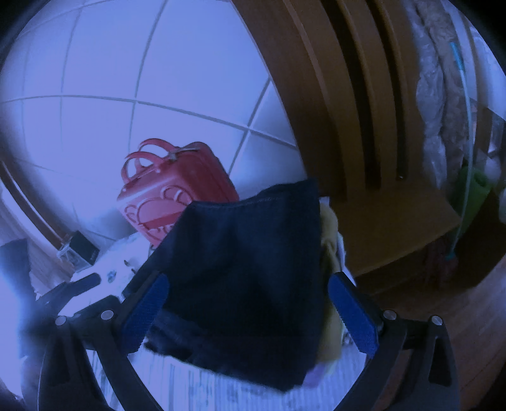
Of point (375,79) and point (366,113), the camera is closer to point (375,79).
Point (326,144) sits 51.9 centimetres from the camera.
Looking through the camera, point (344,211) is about 63.5 centimetres away.
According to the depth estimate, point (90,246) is 80.3 centimetres from the camera.
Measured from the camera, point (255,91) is 51.0 centimetres away.
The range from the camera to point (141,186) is 39.7 centimetres.
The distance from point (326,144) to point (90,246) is 119.7 centimetres.
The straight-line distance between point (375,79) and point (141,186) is 65.1 centimetres.
